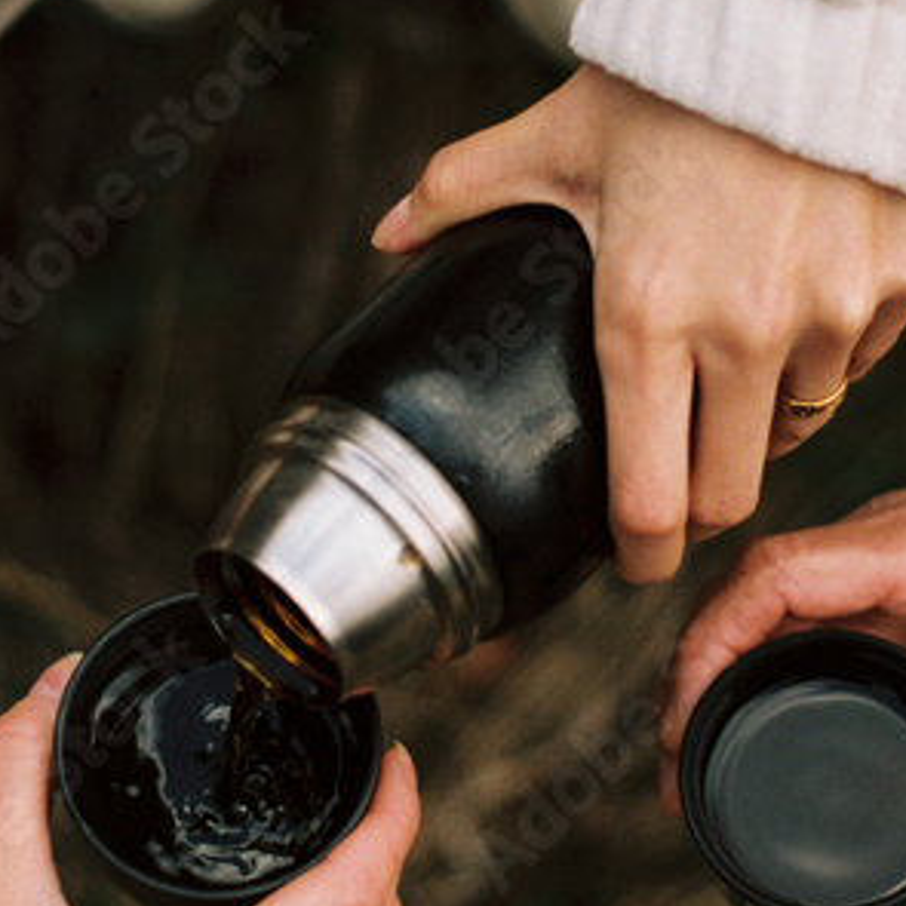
**Question:** Planning a pinch grasp on the thermos lid cup at (x=182, y=769): how wide is it in centimeters? No need to be exact.
**Answer:** 7

**Question:** Depth of the thermos lid cup at (x=182, y=769) from the viewer in centimeters? No need to be exact.
**Answer:** 59

**Question:** Looking at the black thermos flask at (x=425, y=468), how wide is it in centimeters? No need to be exact.
**Answer:** 8

